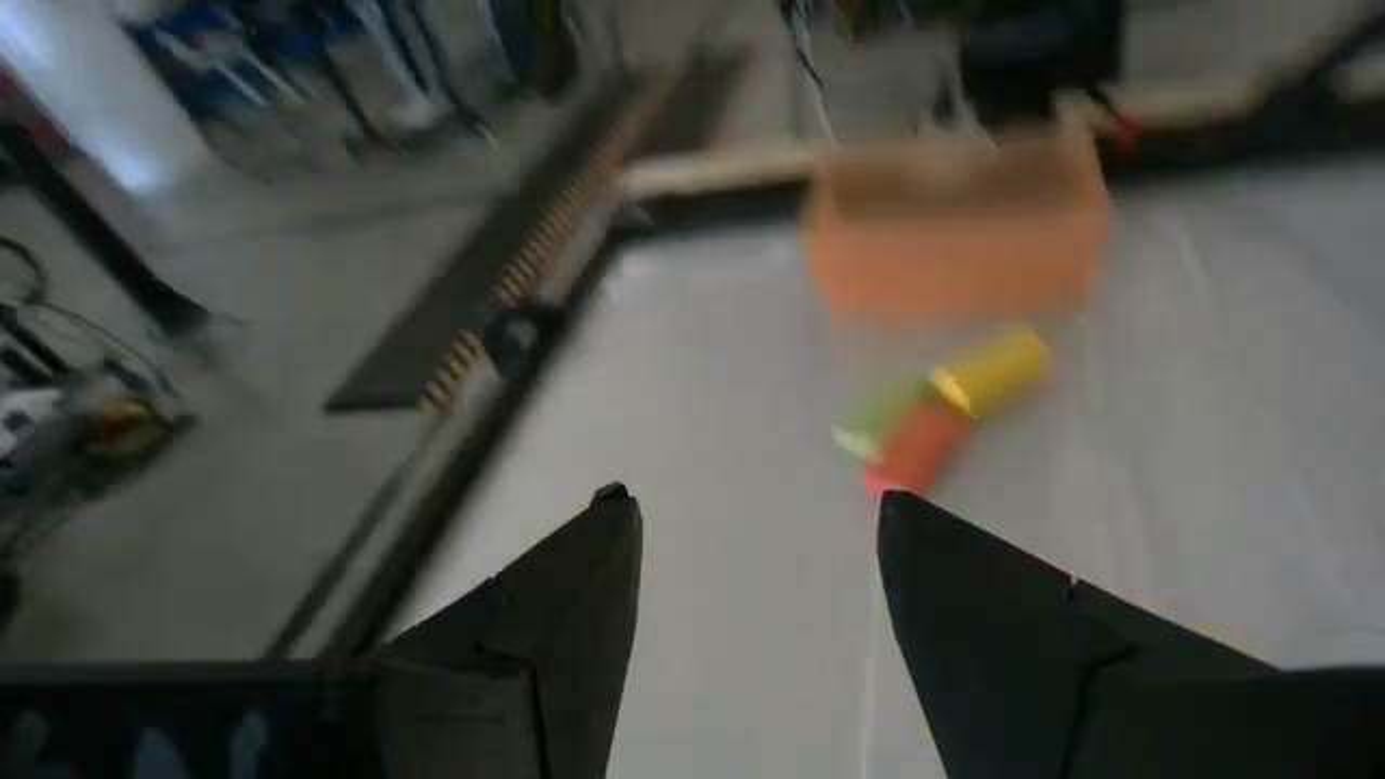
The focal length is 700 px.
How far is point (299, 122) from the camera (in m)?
4.686
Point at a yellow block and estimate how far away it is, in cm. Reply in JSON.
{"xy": [998, 371], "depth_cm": 39.5}
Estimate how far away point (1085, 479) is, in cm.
34.8
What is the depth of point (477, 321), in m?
2.328
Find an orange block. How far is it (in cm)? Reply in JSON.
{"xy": [935, 431], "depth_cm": 38.0}
